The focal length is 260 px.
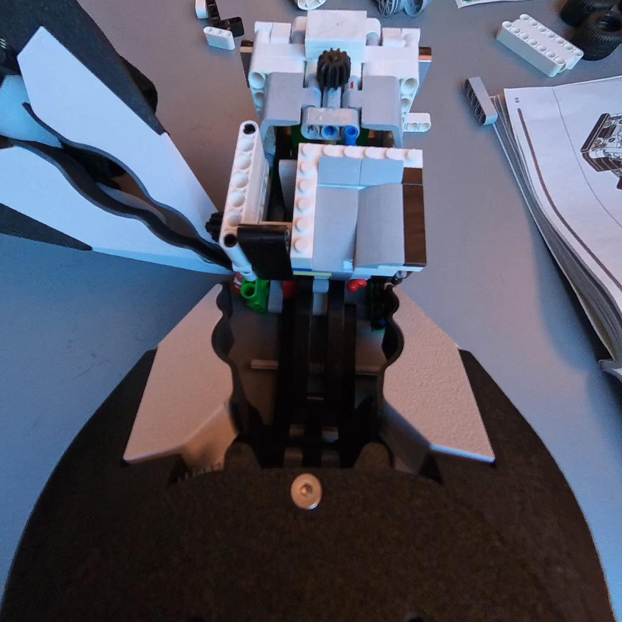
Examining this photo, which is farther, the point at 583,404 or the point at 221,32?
the point at 221,32

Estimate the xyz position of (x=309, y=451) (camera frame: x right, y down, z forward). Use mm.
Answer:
(-1, 63, 118)

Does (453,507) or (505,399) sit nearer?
(453,507)

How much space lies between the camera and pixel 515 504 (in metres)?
0.05

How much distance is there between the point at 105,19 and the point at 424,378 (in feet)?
1.19

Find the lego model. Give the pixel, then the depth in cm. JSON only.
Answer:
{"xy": [336, 188], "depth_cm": 10.1}

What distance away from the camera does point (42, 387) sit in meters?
0.14

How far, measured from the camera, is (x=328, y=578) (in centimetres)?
4.0

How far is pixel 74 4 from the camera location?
3.37 inches

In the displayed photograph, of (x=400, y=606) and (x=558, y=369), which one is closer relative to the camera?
(x=400, y=606)

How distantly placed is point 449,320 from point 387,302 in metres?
0.05

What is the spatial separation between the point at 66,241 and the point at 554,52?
32.6 cm

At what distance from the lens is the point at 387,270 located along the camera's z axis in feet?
0.32

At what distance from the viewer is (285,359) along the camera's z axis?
5.30 inches

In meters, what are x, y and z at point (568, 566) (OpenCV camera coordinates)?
(0.043, 0.043, 0.044)

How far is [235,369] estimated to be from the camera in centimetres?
8.1

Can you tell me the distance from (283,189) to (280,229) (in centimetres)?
3.5

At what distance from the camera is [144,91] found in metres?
0.12

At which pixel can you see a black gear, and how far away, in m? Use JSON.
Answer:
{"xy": [333, 69], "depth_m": 0.098}

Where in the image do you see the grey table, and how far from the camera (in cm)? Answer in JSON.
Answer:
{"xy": [101, 319], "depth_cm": 15.3}

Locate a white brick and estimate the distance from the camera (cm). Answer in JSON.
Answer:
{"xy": [538, 43], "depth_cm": 18.8}
